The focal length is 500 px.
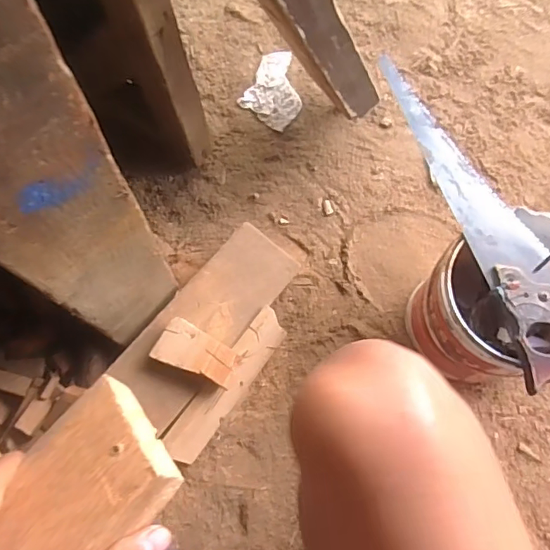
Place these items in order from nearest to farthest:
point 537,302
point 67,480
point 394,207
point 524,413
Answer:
point 67,480 < point 537,302 < point 524,413 < point 394,207

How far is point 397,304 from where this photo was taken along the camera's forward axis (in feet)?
2.511

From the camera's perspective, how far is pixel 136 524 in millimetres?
242

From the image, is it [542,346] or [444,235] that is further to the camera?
[444,235]

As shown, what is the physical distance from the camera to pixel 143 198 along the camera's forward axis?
2.684 feet

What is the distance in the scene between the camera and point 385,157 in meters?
0.851

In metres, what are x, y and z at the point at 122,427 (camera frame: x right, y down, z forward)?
(-0.079, 0.079, 0.258)

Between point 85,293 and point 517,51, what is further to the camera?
point 517,51

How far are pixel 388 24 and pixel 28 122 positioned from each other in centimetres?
80.7

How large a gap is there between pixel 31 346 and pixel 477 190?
24.91 inches

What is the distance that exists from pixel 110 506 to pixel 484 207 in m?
0.531

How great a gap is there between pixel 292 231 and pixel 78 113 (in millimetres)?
512

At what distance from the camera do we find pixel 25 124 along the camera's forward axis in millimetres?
285

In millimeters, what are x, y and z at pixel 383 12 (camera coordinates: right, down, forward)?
(199, -480, 919)

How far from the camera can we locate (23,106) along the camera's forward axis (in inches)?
10.81

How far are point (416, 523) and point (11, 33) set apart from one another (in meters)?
0.317

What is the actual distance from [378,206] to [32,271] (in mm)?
571

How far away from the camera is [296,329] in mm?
744

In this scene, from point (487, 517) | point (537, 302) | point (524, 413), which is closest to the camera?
point (487, 517)

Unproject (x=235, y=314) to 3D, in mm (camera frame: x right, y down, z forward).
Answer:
(-53, 53, 672)

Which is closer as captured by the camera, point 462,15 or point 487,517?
point 487,517

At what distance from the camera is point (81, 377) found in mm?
678

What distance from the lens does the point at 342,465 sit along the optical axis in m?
0.268
